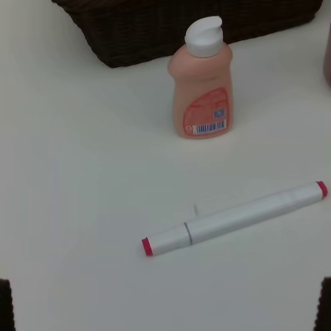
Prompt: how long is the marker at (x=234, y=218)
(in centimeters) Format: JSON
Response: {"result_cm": 15.6}

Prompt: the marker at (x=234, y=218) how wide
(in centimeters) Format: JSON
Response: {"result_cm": 1.7}

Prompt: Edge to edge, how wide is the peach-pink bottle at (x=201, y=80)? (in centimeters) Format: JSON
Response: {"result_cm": 5.0}

